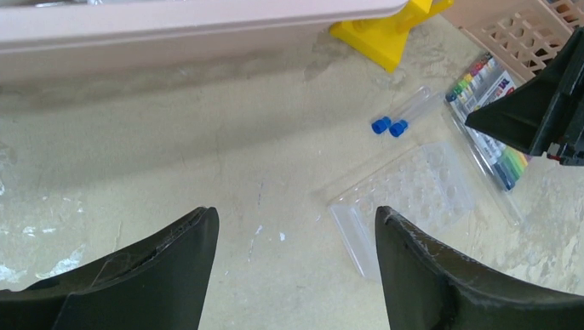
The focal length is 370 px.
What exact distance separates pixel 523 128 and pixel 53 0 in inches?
14.18

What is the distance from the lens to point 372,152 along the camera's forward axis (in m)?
0.355

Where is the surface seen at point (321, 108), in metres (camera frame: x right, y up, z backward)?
(0.028, 0.052, -0.335)

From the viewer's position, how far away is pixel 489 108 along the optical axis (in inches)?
12.50

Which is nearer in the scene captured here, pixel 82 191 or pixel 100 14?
pixel 100 14

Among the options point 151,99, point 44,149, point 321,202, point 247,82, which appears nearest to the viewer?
point 44,149

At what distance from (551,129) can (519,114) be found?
1.18 inches

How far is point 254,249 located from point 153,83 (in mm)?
151

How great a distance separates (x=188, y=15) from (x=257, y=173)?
0.573 ft

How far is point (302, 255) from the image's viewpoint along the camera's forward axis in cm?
32.0

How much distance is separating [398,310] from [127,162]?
0.225m

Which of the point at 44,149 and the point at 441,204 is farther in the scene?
the point at 441,204

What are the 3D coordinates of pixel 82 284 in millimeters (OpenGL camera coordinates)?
(-41, -23, -74)

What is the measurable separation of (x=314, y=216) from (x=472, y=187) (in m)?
0.207

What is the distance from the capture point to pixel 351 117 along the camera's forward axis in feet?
1.139

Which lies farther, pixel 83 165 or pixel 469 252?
pixel 469 252

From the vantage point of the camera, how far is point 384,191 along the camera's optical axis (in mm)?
358

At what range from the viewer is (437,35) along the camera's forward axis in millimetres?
399

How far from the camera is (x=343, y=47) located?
348 mm

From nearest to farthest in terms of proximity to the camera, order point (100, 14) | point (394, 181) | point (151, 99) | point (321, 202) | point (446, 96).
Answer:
1. point (100, 14)
2. point (151, 99)
3. point (321, 202)
4. point (394, 181)
5. point (446, 96)

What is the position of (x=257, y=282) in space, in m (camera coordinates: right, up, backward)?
(-0.028, -0.096, -0.303)

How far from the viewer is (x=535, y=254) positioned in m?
0.449

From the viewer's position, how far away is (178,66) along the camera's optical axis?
0.287m
